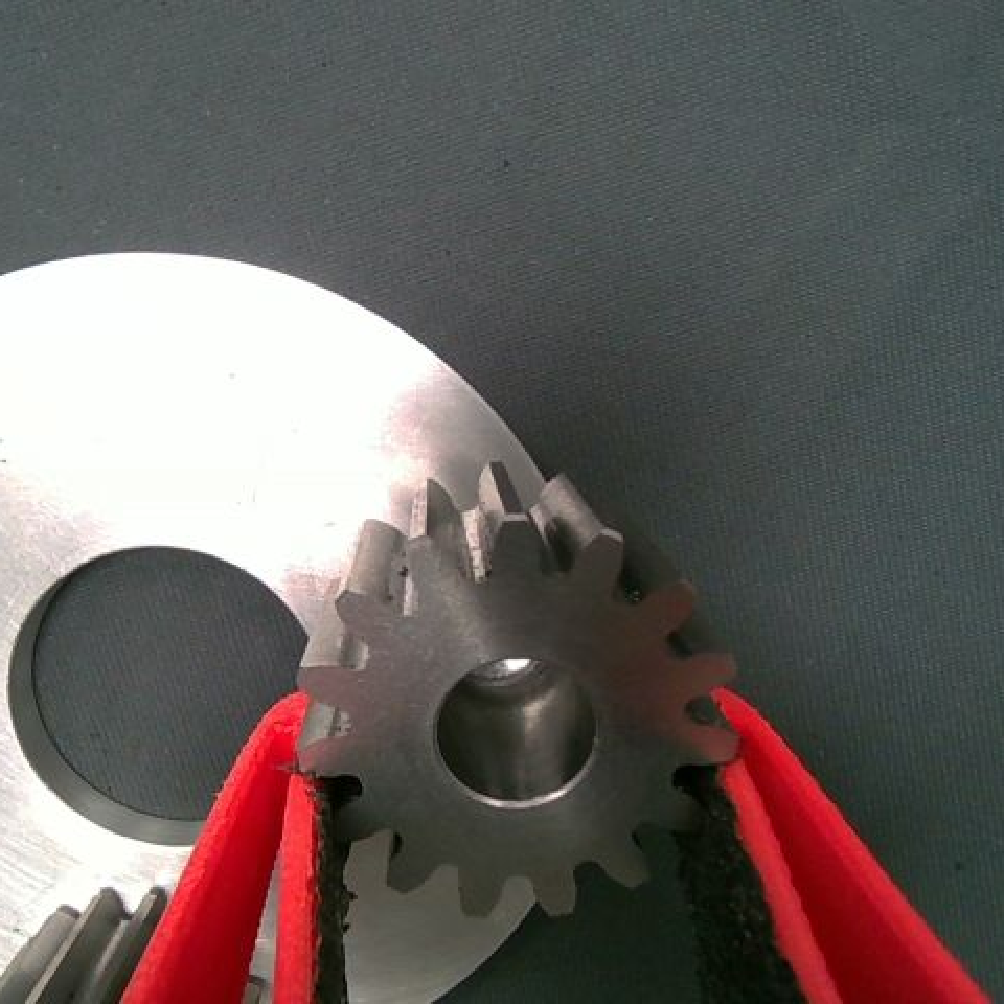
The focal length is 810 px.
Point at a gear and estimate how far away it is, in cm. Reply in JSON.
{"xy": [515, 710], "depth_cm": 8.6}
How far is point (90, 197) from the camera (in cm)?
12.0
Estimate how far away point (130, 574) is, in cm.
12.7
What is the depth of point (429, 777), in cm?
7.5
